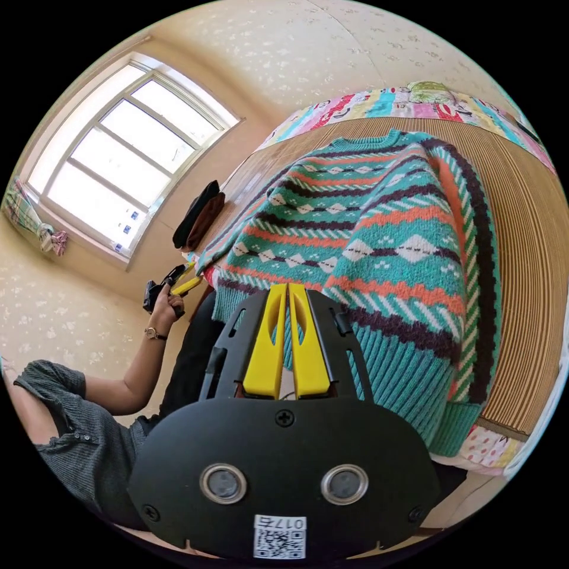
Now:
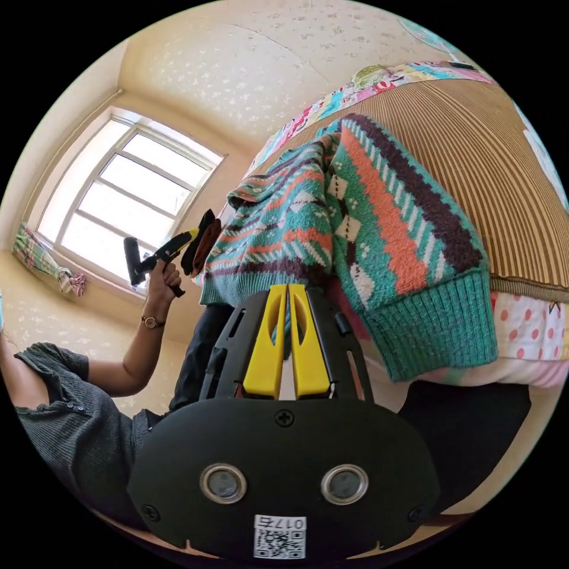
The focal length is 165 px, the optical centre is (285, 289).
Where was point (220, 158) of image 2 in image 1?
[236, 120]
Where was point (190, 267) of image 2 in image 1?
[183, 243]
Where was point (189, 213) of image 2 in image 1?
[189, 174]
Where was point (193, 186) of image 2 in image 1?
[199, 145]
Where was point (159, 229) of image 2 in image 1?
[153, 186]
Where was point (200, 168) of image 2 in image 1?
[211, 126]
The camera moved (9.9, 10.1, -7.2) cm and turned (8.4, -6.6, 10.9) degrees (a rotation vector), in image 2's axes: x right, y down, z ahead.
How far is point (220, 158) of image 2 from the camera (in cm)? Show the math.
Match in image 1: (236, 120)
Lens distortion: too large to triangulate
Estimated depth ≈ 151.2 cm
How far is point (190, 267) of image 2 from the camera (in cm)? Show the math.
Match in image 1: (183, 243)
Lens distortion: too large to triangulate
Estimated depth ≈ 90.0 cm
